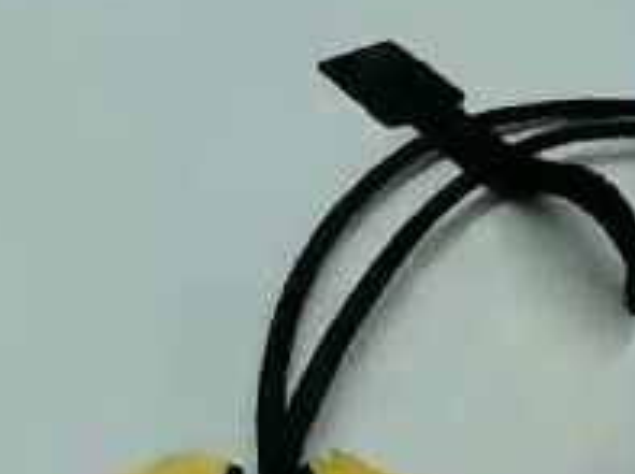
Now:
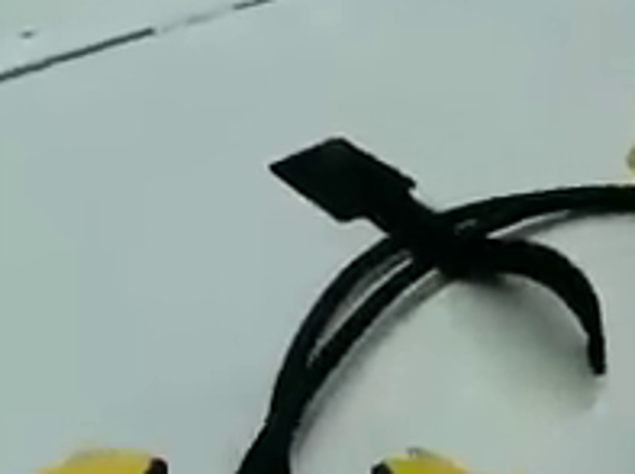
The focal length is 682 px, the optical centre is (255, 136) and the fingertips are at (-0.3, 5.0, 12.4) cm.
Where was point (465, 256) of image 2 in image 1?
[515, 176]
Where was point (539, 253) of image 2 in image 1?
[589, 179]
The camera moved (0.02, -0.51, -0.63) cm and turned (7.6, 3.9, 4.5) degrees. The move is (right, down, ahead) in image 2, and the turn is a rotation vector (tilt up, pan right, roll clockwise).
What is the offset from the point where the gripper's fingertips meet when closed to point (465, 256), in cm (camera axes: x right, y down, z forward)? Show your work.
Same point in image 1: (515, 176)
Lens distortion: too large to triangulate
Depth by eye ≈ 19.6 cm
Right of the camera ≈ 6.3 cm
Down from the camera ≈ 3.6 cm
From the fingertips = (right, down, depth) − fingertips = (6.3, 3.6, 19.6) − (-0.3, 5.0, 12.4) = (6.6, -1.4, 7.2) cm
Would closing now pinch that exact spot? no
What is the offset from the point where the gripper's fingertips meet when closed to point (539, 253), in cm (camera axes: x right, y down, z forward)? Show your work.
Same point in image 1: (589, 179)
Lens distortion: too large to triangulate
Depth by eye ≈ 17.7 cm
Right of the camera ≈ 8.0 cm
Down from the camera ≈ 3.3 cm
From the fingertips = (right, down, depth) − fingertips = (8.0, 3.3, 17.7) − (-0.3, 5.0, 12.4) = (8.3, -1.7, 5.3) cm
Would closing now pinch that exact spot? no
